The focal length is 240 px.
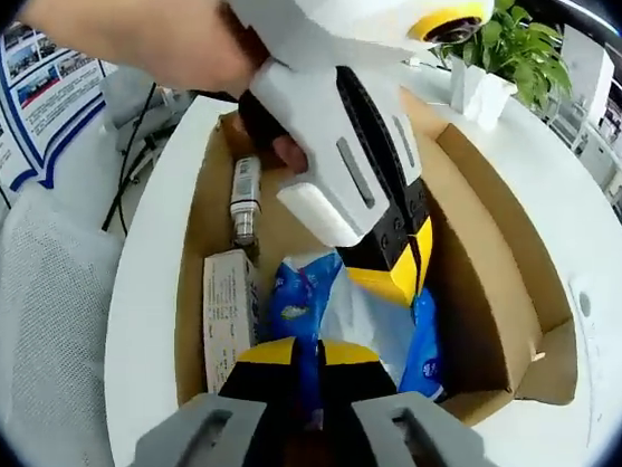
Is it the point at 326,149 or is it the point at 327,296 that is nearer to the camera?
the point at 326,149

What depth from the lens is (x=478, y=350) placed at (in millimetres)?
91

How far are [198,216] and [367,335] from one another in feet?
0.436

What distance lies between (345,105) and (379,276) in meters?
0.069

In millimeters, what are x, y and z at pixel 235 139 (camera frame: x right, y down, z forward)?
(-86, -107, 242)

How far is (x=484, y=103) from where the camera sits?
1.123 feet

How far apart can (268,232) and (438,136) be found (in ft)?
0.902

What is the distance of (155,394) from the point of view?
0.138 meters

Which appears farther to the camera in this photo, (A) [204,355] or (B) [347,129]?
(A) [204,355]

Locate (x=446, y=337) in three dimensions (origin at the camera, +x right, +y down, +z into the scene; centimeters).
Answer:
(8.4, 6.5, 11.9)

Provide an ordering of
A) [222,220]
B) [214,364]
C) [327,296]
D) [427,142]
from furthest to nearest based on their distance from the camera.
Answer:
1. [427,142]
2. [222,220]
3. [327,296]
4. [214,364]

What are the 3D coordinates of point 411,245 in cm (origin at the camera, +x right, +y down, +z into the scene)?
(4.9, 0.6, 10.7)

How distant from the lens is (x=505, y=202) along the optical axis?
19.6cm

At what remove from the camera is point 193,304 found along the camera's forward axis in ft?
0.382

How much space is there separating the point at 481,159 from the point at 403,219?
22.5 centimetres

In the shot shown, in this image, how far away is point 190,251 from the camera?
12.7 centimetres

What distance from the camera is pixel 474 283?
4.05 inches

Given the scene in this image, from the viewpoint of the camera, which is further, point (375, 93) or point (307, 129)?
point (375, 93)

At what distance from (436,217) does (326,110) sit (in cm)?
10.5

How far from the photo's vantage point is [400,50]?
0.190 ft

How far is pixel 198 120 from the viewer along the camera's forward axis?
0.420m

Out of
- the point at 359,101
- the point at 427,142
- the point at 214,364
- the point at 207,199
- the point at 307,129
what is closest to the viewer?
the point at 307,129

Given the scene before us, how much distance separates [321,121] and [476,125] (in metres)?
0.512
